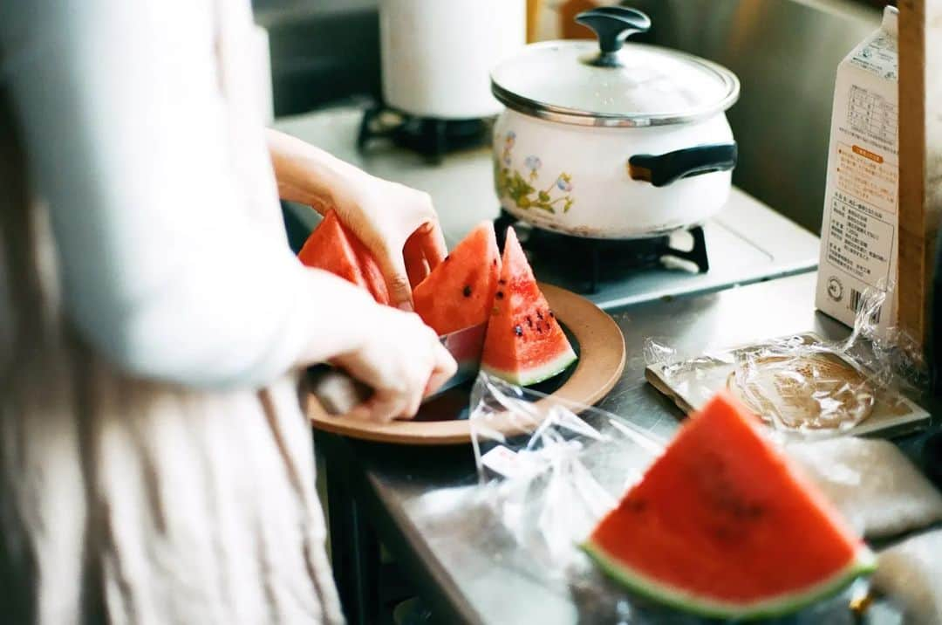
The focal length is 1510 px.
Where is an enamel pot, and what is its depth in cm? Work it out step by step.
Pixel: (613, 133)
Endpoints: (496, 124), (736, 146)
Size in pixels = sqrt((736 - 496)^2 + (146 - 124)^2) = 241 px
True size: about 19.9 cm
Depth = focal length * true size / size in pixels = 1510 * 19.9 / 241 = 124.7 cm
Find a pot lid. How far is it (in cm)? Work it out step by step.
Pixel: (613, 78)
Endpoints: (493, 72), (738, 84)
Size in pixels = sqrt((738 - 493)^2 + (84 - 72)^2) = 245 px
True size: about 20.5 cm
Depth = focal length * true size / size in pixels = 1510 * 20.5 / 245 = 126.3 cm
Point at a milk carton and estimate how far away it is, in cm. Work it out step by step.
Pixel: (863, 182)
Endpoints: (851, 323), (888, 7)
Size in pixels = sqrt((888 - 851)^2 + (323 - 7)^2) = 318 px
True size: about 24.4 cm
Depth = focal length * true size / size in pixels = 1510 * 24.4 / 318 = 115.9 cm
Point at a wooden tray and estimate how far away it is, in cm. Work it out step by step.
Pixel: (573, 391)
Endpoints: (318, 428), (624, 338)
Size in pixels = sqrt((624 - 318)^2 + (428 - 338)^2) = 319 px
True size: about 23.1 cm
Depth = focal length * true size / size in pixels = 1510 * 23.1 / 319 = 109.3 cm
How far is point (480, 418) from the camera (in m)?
1.03
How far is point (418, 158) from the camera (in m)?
1.64
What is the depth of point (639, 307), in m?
1.27
